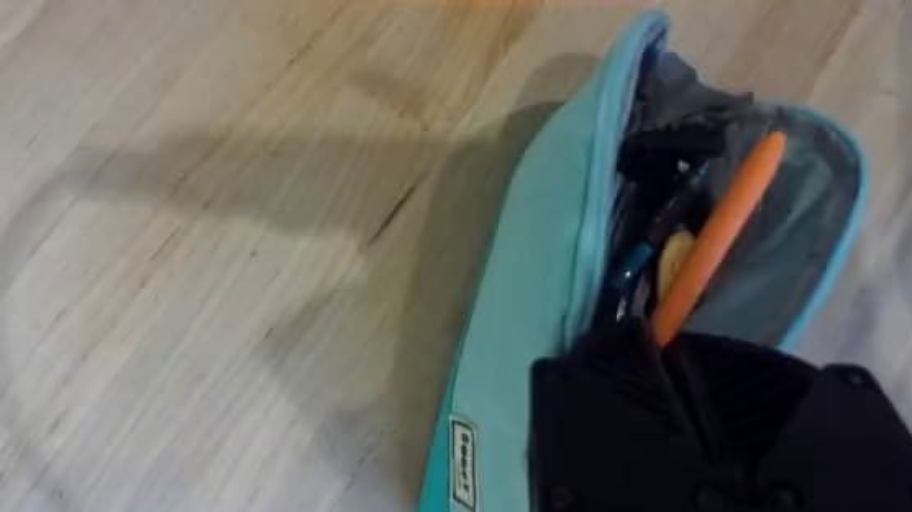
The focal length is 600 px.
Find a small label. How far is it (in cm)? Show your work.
Location: (465, 435)
Endpoints: (461, 420), (464, 507)
Span in the image = sqrt((464 - 461)^2 + (507 - 420)^2) = 87 px
Real span ≈ 3.3 cm
Distance from the camera = focal length * real span / span in the image = 600 * 3.3 / 87 = 22.8 cm
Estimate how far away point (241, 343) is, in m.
0.235
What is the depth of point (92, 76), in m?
0.218
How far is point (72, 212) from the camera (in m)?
0.216
